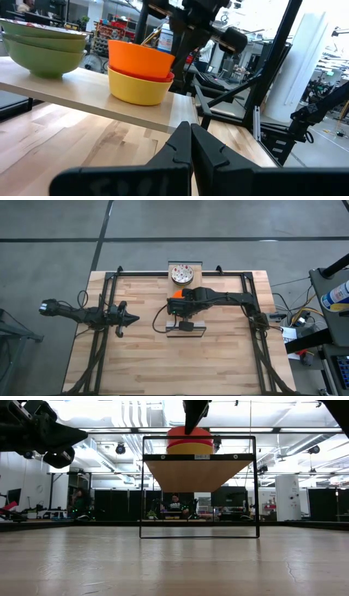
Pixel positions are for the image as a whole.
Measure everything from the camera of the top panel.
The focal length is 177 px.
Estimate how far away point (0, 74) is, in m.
0.270
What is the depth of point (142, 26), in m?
1.026
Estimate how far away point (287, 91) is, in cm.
330.4
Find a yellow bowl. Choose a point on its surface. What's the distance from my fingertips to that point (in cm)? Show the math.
Where the fingertips would meet: pixel (192, 130), depth ~ 11.0 cm
Yellow bowl: pixel (138, 89), depth ~ 27.4 cm
Ahead = object depth - fingertip depth = 27.4 - 11.0 = 16.4 cm
Right of the fingertips ~ -6.8 cm
Down from the fingertips ~ -3.5 cm
Total distance = sqrt(ahead**2 + right**2 + down**2) = sqrt(16.4**2 + (-6.8)**2 + (-3.5)**2) = 18.1 cm
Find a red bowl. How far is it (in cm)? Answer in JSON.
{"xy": [167, 79], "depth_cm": 29.9}
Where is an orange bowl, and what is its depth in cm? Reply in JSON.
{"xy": [141, 57], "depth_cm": 26.0}
